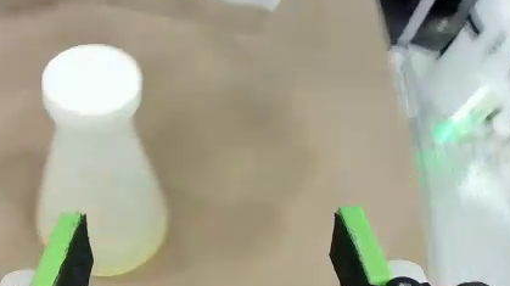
Query: Once the photo is flipped top to bottom, which side of the frame holds the white cap at (90, 83), right or left?
(A) left
(B) right
Result: (A)
Query: Suppose the white cap at (90, 83) gets flicked horizontally so it crosses the whole picture before leaving. Does it go left or right?
(A) right
(B) left
Result: (A)
